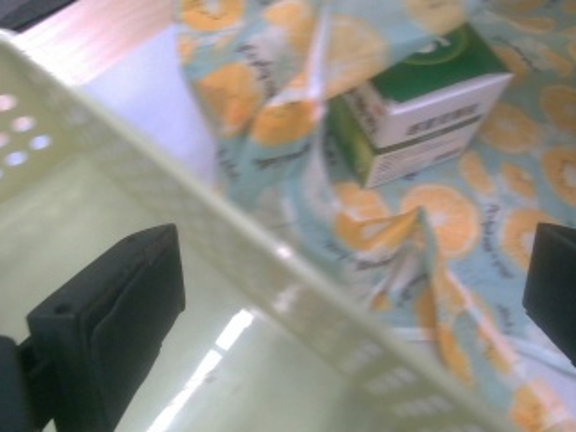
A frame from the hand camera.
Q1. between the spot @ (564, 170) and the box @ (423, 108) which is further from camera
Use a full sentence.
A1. Between the spot @ (564, 170) and the box @ (423, 108), the greater distance from the camera belongs to the spot @ (564, 170).

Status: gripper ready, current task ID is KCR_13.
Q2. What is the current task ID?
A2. The current task ID is KCR_13.

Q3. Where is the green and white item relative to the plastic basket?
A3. It is outside the basket, next to it.

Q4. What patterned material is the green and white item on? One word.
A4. Cloth

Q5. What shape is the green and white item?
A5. It is a rectangular box shape.

